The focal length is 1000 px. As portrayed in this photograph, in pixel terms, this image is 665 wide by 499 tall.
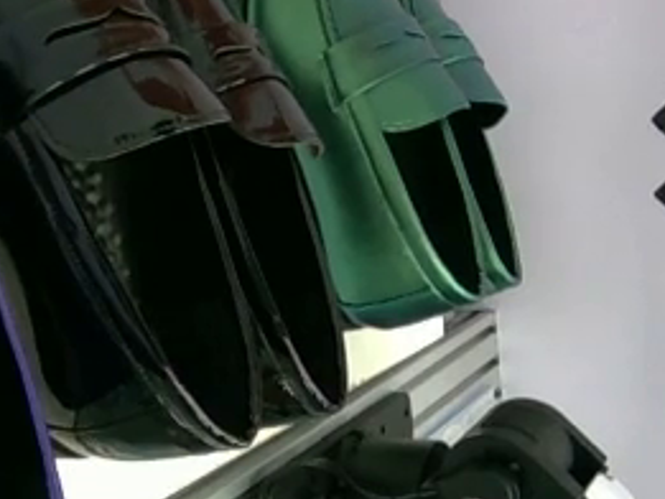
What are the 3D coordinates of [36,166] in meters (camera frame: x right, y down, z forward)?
(-0.098, -0.028, 0.328)

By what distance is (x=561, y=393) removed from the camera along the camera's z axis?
2.979ft

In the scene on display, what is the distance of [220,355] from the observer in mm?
373

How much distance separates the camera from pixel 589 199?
2.851ft

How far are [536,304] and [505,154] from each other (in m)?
0.131

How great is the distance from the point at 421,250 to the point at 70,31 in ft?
0.847

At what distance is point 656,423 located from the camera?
881 millimetres

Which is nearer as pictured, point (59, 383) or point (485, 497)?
point (59, 383)

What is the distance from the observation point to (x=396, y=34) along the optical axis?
0.563 metres

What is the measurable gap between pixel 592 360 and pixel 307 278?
1.679 ft

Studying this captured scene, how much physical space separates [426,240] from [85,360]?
247 mm

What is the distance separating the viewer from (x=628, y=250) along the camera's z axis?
864 mm

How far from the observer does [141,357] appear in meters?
0.337

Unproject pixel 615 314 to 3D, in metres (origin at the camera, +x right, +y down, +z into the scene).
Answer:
(0.231, 0.057, 0.879)

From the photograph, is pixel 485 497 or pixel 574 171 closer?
pixel 485 497

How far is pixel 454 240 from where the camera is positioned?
1.924 feet

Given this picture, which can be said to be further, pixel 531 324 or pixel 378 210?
pixel 531 324

